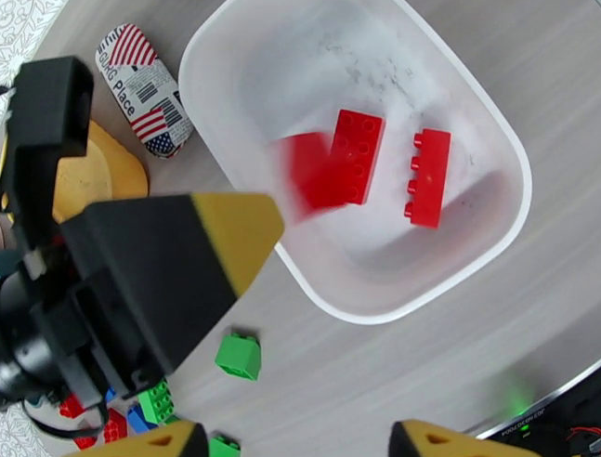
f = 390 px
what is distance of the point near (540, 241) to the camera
The point near (540, 241) sits about 0.246 m away.
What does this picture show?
It shows a white tub with red toy bricks inside, seen from a robot's wrist or gripper camera, with more colourful bricks scattered nearby.
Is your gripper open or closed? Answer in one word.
Open
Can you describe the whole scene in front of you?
A white plastic tub holding red toy bricks sits on a grey wood-grain surface, with a blurry red object above it near a black and yellow gripper part. Green, red and blue bricks lie outside the tub towards the bottom left. An item printed with American flags and a yellow round object are near the upper left.
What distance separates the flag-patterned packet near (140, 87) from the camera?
0.319 m.
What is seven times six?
Forty-two
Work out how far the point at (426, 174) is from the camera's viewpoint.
Estimated at 0.243 m.
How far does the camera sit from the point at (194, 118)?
0.260 m.
